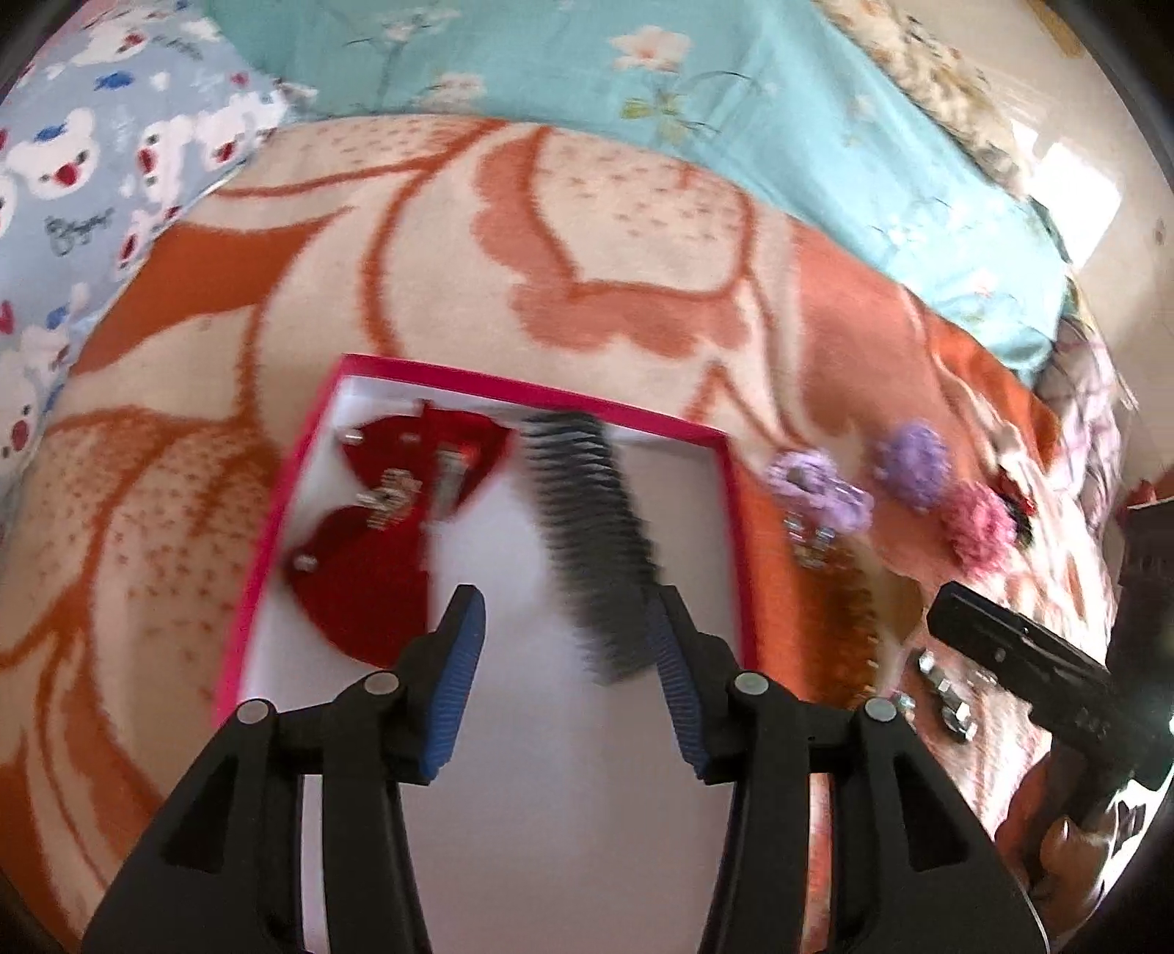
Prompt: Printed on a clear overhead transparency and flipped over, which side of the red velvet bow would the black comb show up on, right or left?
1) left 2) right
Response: 1

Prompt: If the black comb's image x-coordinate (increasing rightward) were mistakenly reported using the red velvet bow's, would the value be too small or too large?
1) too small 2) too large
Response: 1

